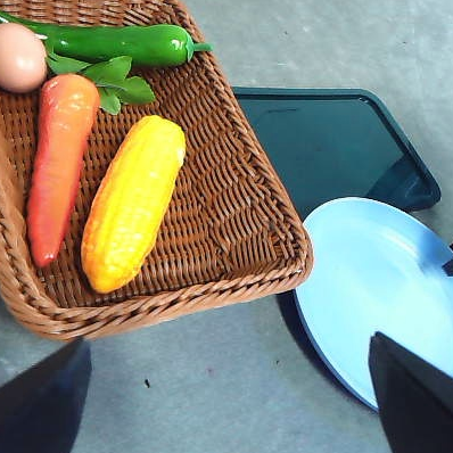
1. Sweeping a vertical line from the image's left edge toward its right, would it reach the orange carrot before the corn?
Yes.
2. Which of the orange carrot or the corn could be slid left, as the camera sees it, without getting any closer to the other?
The orange carrot.
